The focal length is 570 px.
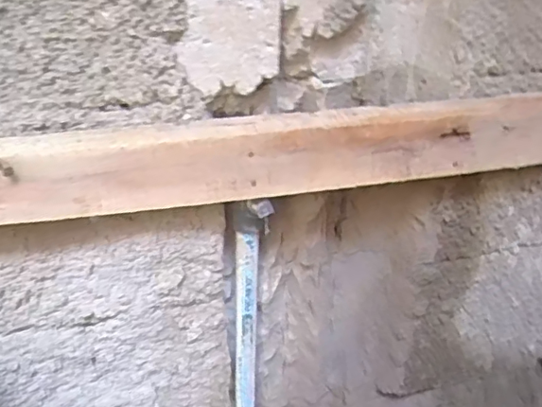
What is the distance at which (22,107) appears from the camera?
0.430 m

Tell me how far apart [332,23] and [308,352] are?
1.262ft

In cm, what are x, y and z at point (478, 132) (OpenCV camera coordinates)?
(18.0, -6.2, 48.9)

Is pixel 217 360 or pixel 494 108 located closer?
pixel 494 108

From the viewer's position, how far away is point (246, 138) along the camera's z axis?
441mm

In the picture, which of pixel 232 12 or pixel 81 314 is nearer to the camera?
pixel 232 12

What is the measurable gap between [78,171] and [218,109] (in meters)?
0.134

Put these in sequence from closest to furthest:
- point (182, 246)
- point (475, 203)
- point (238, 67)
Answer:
1. point (238, 67)
2. point (182, 246)
3. point (475, 203)

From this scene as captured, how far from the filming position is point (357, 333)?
26.98 inches

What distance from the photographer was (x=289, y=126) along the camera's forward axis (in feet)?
1.491

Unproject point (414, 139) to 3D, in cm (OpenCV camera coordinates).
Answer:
(12.1, -5.4, 47.6)

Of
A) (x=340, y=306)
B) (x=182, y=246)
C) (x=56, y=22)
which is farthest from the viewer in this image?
(x=340, y=306)

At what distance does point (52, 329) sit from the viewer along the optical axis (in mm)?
526

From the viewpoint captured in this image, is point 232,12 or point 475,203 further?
point 475,203

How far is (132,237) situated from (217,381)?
0.208 metres

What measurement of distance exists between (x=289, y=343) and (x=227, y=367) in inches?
3.72

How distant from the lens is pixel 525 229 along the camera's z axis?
24.22 inches

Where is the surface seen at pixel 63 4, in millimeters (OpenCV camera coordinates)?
(-145, -140, 403)

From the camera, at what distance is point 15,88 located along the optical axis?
16.63 inches

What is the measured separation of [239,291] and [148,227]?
0.410 ft

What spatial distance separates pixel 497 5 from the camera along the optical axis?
0.482 m

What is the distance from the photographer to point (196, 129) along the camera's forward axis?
44.5cm

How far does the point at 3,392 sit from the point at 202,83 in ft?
1.153
